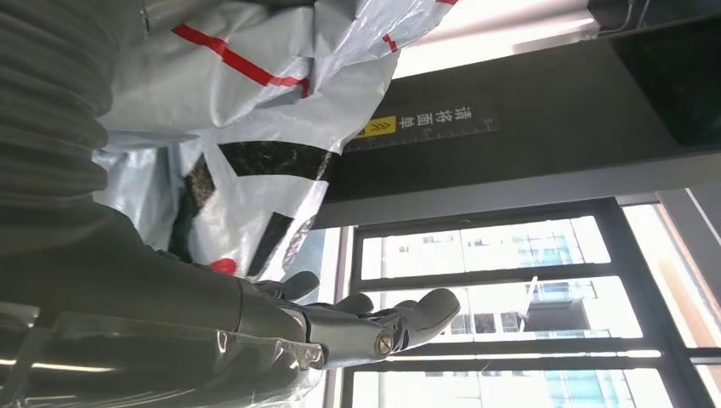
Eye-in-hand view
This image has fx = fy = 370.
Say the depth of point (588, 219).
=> roughly 114.8 inches
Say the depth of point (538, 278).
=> roughly 111.0 inches
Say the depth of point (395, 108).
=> roughly 12.9 inches
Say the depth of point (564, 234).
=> roughly 115.0 inches
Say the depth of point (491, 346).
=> roughly 105.7 inches
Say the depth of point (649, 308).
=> roughly 95.1 inches
